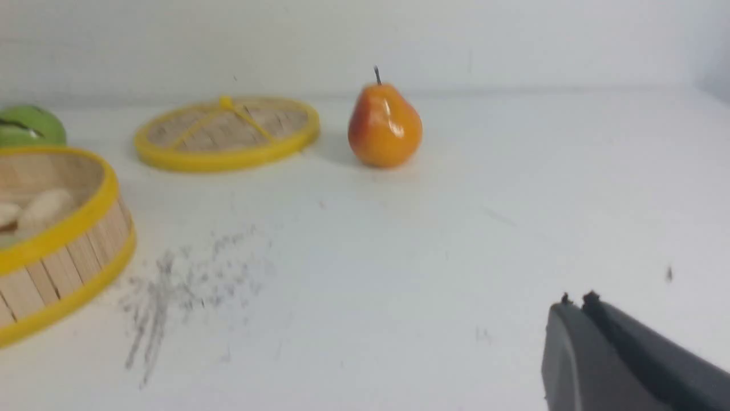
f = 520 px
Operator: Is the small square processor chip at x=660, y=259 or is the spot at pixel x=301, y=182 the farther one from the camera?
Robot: I can't see the small square processor chip here.
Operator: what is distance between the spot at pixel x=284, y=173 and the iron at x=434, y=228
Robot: I can't find the iron in this picture.
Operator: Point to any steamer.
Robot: x=62, y=228
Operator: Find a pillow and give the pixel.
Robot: I can't tell, because I don't see any pillow.
